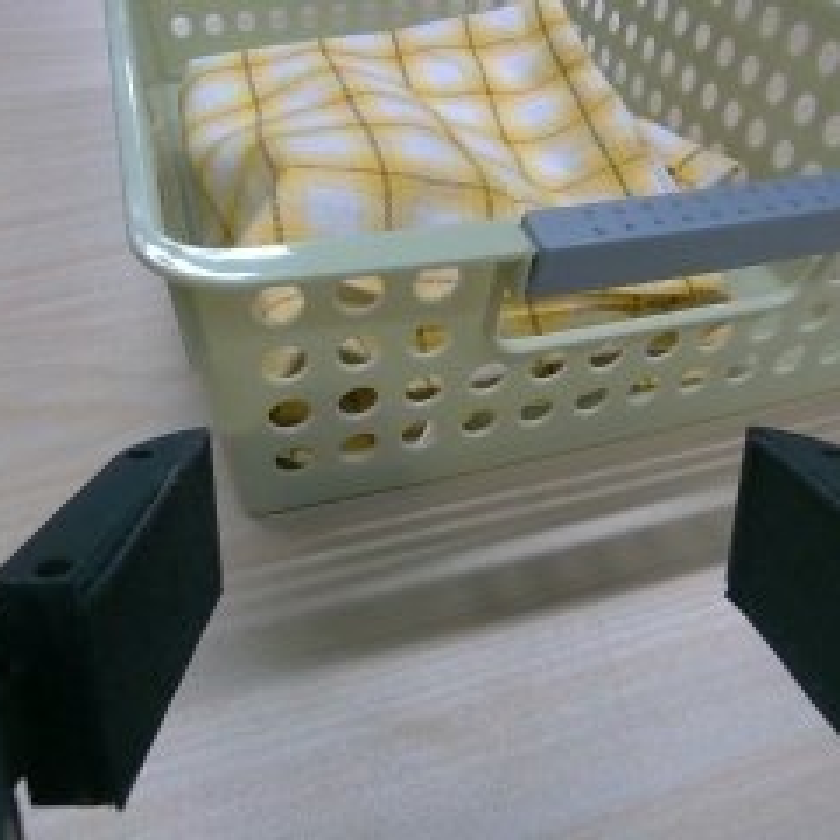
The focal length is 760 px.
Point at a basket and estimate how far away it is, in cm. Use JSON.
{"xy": [827, 302], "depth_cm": 18.9}
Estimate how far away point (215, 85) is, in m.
0.273
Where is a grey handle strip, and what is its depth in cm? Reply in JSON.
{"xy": [635, 239], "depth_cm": 13.4}
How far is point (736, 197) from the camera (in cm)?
14.2
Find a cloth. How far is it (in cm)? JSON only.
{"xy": [526, 124], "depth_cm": 27.3}
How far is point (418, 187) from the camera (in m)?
0.202
